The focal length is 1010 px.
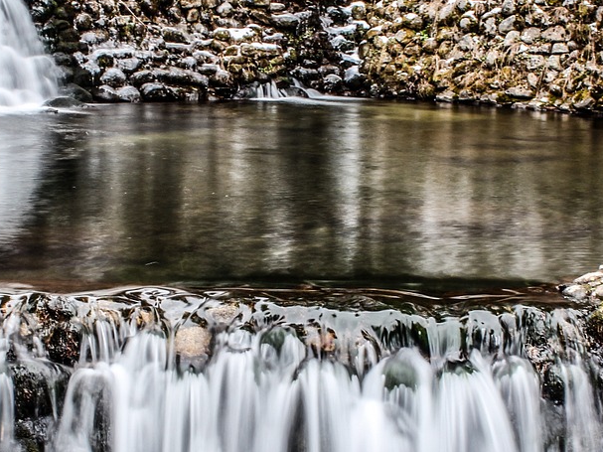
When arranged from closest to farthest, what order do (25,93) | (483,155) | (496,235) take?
(496,235) < (483,155) < (25,93)

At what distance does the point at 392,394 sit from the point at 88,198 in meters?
3.84

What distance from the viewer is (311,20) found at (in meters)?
15.4

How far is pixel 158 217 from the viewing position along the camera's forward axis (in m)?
7.14

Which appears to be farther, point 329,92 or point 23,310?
point 329,92

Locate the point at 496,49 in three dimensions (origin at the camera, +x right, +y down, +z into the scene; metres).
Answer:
(2.73, -2.47, 14.54)

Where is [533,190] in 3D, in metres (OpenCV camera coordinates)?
(1.89, -0.29, 8.35)

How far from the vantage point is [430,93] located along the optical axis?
14.8 meters

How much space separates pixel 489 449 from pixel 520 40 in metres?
10.6

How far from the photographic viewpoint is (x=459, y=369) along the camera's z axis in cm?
468

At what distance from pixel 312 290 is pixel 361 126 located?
22.6 ft

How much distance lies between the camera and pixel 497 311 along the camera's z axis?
16.0 ft

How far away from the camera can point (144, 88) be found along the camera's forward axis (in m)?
14.2

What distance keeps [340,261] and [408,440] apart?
5.26ft

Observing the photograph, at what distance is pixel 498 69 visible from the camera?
569 inches

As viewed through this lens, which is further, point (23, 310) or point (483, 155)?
point (483, 155)

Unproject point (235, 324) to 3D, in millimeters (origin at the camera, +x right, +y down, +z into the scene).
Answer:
(-310, 465, 4770)

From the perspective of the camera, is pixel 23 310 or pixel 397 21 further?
pixel 397 21

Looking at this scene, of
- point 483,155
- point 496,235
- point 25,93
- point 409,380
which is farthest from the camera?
point 25,93

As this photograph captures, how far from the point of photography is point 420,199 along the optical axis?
311 inches

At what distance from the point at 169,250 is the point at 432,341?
2.10 meters

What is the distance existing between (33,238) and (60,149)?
361 centimetres

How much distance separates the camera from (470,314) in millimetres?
4837
